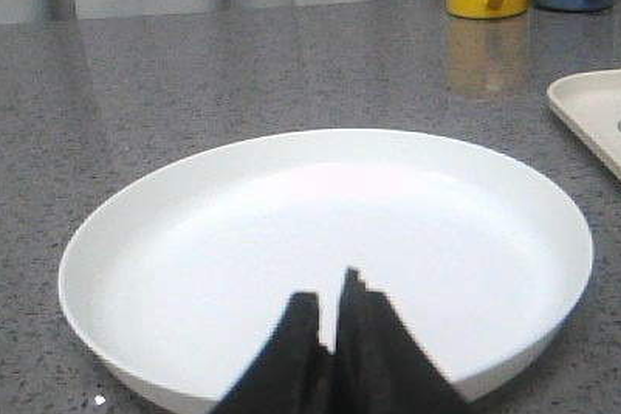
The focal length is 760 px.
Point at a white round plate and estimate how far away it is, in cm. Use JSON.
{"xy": [312, 255], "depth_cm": 29.6}
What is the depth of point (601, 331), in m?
0.244
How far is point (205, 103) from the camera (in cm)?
47.2
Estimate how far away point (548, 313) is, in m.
0.239
